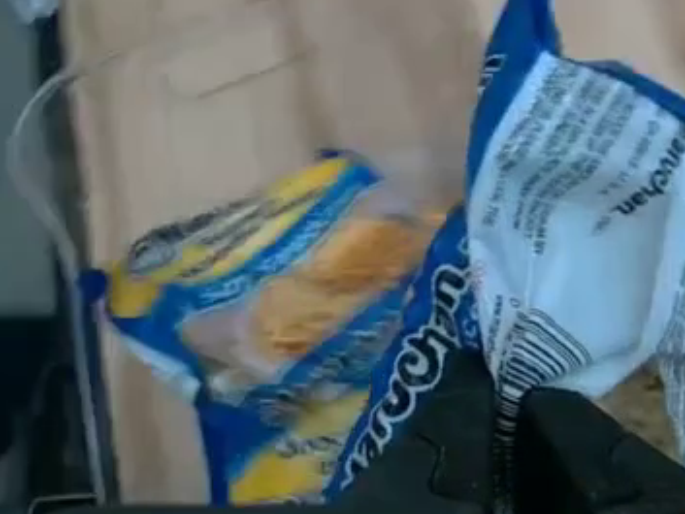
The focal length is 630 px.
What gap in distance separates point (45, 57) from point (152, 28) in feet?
0.223

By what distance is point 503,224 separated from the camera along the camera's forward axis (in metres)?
0.105

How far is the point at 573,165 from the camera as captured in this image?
10.3cm

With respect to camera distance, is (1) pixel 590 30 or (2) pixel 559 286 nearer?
(2) pixel 559 286

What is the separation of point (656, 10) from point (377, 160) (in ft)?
0.520

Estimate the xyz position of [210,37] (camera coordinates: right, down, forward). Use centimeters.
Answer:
(-7.3, -12.4, 37.6)

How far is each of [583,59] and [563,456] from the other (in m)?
0.281

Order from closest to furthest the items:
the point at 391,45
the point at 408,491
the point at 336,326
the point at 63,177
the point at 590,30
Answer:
the point at 408,491, the point at 336,326, the point at 590,30, the point at 391,45, the point at 63,177

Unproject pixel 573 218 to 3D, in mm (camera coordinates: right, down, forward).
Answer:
(40, -7, 104)

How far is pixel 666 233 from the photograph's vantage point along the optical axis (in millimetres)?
101

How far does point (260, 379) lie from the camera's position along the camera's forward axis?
224 millimetres

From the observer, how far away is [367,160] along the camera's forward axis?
319 mm

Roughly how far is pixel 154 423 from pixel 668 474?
0.929ft

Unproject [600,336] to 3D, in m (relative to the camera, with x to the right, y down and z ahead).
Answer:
(0.043, 0.013, 0.100)

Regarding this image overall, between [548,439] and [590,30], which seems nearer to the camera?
[548,439]

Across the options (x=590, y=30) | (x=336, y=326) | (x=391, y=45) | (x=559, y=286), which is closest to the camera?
(x=559, y=286)

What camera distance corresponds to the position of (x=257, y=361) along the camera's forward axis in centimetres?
22.6

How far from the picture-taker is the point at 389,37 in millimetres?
340

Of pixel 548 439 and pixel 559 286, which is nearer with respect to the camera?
pixel 548 439

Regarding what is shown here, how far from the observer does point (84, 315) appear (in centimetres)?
34.0

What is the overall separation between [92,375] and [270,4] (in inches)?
8.67

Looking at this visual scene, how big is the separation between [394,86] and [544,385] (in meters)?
0.263

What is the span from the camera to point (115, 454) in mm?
311
